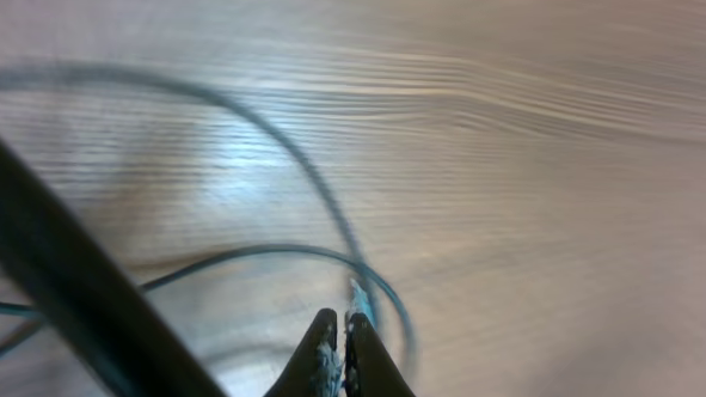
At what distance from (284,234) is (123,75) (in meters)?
0.11

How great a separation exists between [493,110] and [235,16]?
0.573 ft

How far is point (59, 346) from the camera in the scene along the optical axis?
0.18 meters

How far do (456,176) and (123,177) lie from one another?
19.4 centimetres

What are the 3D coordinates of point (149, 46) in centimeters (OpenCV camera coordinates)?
(-9.9, -7.4, 18.5)

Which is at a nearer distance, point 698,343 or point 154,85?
point 154,85

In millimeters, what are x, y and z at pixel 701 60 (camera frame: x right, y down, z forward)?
(316, -125, 351)

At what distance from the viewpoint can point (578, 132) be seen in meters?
0.30

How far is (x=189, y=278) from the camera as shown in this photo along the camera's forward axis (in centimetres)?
20.0

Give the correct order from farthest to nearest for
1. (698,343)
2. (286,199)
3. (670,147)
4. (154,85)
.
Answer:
(698,343) > (670,147) > (286,199) > (154,85)

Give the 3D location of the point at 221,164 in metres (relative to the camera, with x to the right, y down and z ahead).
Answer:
(-0.069, -0.018, 0.201)

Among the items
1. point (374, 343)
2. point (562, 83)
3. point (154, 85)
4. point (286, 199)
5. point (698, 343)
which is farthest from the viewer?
point (698, 343)

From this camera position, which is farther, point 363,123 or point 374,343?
point 363,123

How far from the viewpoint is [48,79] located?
17.0cm

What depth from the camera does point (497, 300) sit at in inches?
11.02

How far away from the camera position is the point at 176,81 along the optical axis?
190 mm

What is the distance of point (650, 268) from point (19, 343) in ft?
1.47

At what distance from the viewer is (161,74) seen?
0.615 feet

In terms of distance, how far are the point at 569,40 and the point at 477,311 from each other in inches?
8.32

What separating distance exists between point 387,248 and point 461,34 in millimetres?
147

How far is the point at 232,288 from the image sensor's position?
20.8cm

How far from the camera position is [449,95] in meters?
0.25

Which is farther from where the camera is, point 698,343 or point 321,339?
point 698,343
